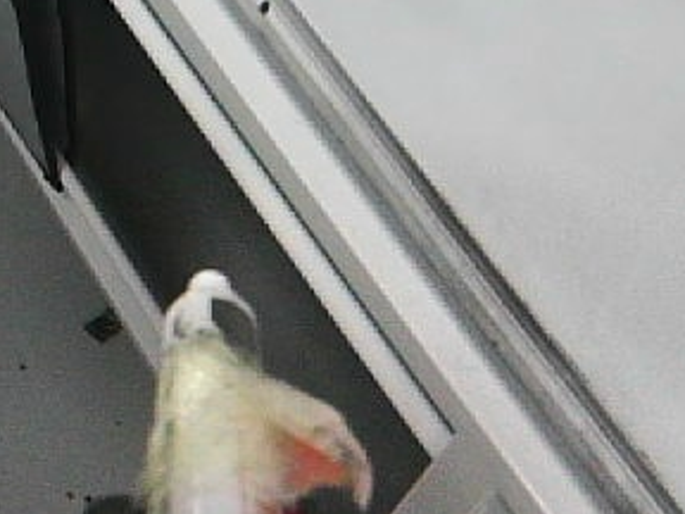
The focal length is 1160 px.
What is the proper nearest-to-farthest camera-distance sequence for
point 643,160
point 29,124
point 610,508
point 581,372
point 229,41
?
point 643,160 < point 581,372 < point 610,508 < point 229,41 < point 29,124

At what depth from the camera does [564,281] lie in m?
0.259

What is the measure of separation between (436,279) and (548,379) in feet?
0.184

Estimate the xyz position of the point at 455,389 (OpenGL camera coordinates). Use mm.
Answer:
(31, -36, -324)

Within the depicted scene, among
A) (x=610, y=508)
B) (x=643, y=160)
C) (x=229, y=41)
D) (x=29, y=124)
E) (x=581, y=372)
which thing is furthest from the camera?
(x=29, y=124)

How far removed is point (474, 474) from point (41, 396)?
2.867 feet

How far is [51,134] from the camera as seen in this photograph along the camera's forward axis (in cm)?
66.7

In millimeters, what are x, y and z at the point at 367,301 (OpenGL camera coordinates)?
(7, -13, -349)

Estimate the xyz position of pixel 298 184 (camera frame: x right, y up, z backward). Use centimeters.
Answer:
(-1.3, 2.2, -35.4)

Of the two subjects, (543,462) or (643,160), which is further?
(543,462)

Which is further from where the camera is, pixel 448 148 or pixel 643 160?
pixel 448 148

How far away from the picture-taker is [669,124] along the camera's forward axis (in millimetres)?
206

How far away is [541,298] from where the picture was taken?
0.272 m

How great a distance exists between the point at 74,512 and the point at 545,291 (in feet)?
2.998

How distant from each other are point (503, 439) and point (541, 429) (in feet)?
0.034

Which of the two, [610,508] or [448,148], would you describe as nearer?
[448,148]

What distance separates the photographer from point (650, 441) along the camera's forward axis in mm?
261

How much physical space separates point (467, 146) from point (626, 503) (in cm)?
8.9

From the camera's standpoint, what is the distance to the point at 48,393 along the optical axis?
1.148m

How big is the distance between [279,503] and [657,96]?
4.71 inches

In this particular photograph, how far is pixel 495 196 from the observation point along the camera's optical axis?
26.6cm

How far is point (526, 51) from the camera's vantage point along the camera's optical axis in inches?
9.09

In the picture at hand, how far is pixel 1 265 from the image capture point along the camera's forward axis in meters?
1.203
